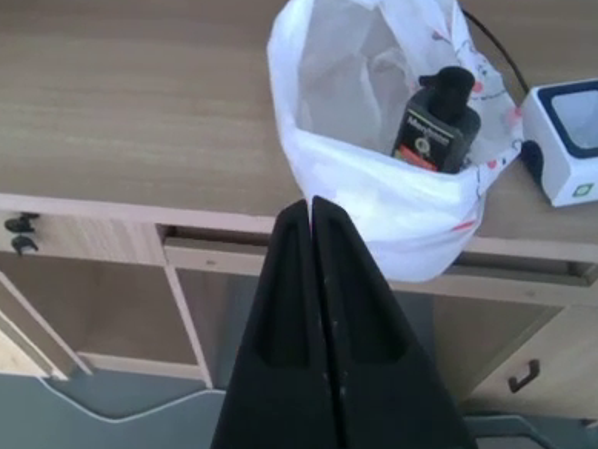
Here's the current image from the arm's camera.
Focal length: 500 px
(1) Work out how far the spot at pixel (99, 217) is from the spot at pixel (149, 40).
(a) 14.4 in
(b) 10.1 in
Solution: b
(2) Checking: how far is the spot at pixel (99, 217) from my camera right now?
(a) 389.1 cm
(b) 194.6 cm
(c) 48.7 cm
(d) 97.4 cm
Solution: c
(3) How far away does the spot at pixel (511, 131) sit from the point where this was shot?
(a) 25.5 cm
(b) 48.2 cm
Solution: b
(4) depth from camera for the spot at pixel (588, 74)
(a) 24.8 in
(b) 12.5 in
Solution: a
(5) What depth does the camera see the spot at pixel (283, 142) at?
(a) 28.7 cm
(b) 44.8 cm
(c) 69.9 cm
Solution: b
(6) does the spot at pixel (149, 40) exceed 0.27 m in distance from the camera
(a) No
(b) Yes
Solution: b
